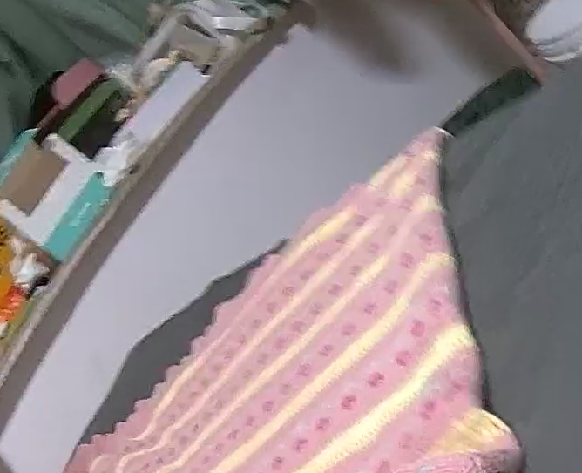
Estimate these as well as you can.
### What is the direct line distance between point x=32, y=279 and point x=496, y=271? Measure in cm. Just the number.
90.0

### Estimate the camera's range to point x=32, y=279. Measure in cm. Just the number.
98.3

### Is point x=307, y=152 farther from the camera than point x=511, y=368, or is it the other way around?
point x=307, y=152

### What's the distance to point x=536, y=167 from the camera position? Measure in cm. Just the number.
25.7

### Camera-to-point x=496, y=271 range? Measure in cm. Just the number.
23.0

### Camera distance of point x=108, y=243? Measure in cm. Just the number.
93.2

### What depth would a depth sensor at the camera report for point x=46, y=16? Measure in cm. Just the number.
140.3

